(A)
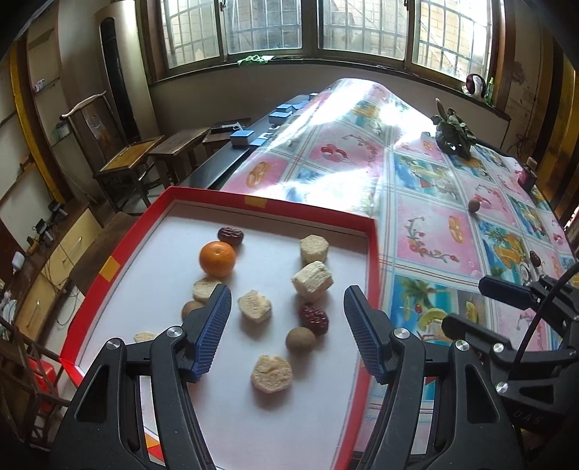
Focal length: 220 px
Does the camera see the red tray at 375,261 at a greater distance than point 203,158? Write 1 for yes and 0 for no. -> 0
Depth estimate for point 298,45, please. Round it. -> 108cm.
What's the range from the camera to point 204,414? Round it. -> 12cm.
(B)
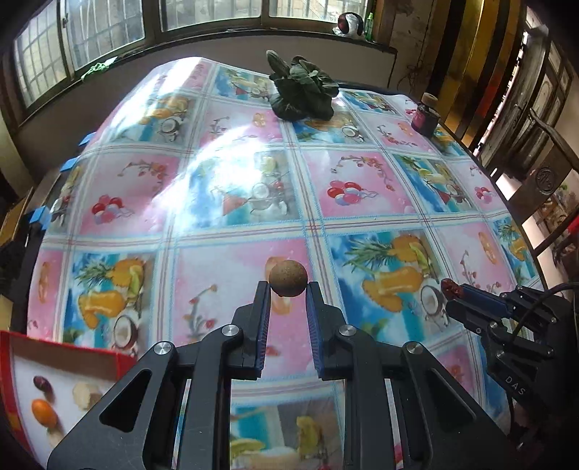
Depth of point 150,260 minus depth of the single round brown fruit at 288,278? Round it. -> 8cm.
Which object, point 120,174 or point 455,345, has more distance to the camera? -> Point 120,174.
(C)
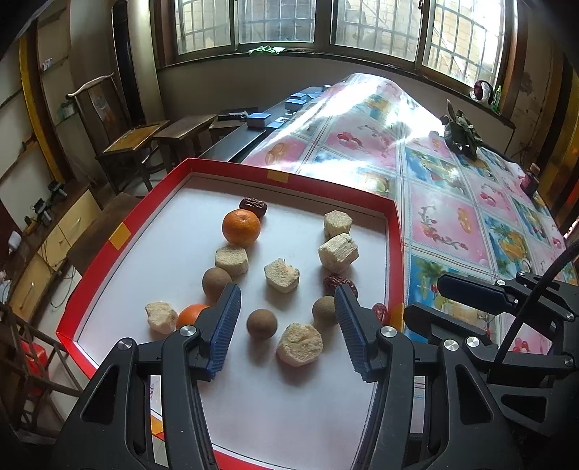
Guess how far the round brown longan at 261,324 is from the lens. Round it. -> 13cm.
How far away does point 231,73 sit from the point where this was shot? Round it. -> 121cm.
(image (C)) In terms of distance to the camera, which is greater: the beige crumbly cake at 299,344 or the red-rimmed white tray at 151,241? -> The red-rimmed white tray.
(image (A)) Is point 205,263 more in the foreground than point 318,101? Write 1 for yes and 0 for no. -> 1
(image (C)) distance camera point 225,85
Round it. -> 128cm.
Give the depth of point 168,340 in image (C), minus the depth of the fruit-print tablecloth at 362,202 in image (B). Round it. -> -18cm.
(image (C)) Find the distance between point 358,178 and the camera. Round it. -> 30cm.
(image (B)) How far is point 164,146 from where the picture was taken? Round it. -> 27cm.
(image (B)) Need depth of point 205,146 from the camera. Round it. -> 29cm.
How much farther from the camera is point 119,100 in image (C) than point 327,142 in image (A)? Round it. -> 66cm.
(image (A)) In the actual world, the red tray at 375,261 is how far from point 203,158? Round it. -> 164cm.
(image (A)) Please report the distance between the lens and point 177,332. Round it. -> 7cm.
